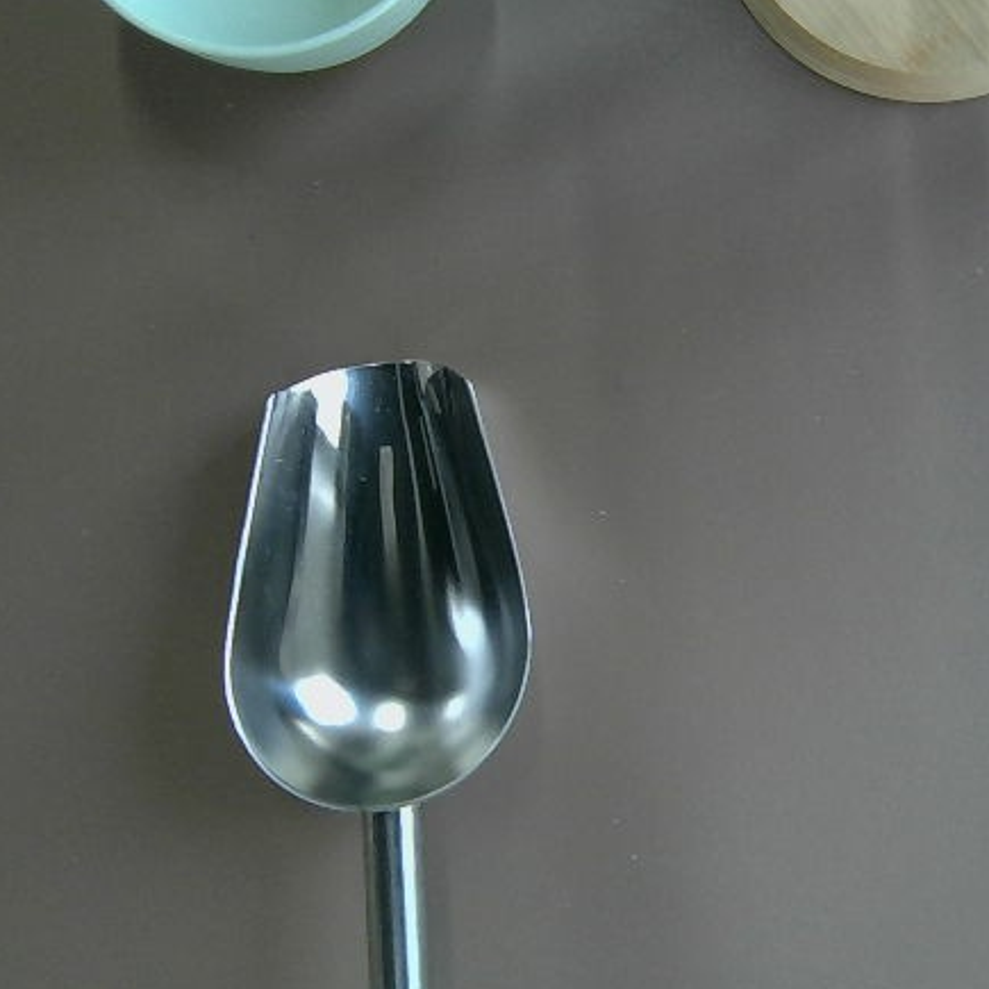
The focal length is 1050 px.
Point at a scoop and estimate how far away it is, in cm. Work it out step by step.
Pixel: (380, 617)
Edges: (226, 688), (521, 688)
Size in pixels = 521 − 226 = 295 px
True size ≈ 9.2 cm
Distance = focal length × true size / size in pixels = 1050 × 9.2 / 295 = 32.7 cm
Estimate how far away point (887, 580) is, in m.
0.361
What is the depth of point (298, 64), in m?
0.328
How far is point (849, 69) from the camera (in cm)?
35.6
